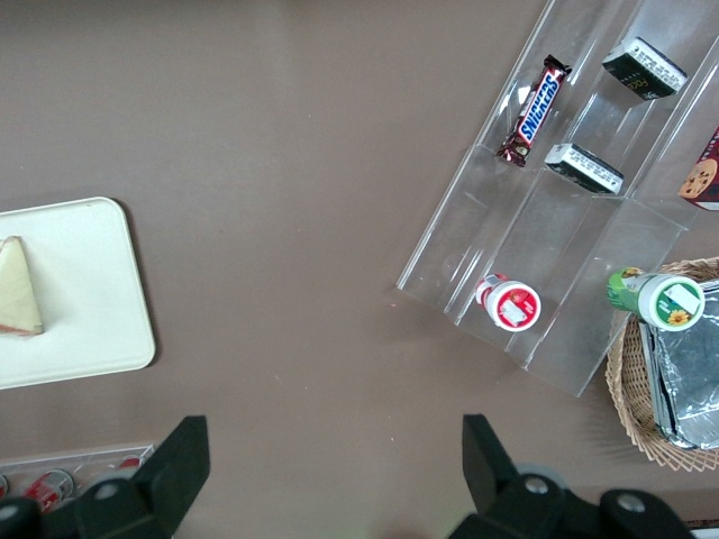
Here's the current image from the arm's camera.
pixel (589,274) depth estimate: 0.50 metres
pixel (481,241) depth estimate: 0.61 metres
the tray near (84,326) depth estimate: 0.64 metres
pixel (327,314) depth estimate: 0.63 metres
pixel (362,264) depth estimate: 0.62 metres
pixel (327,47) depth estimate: 0.58 metres
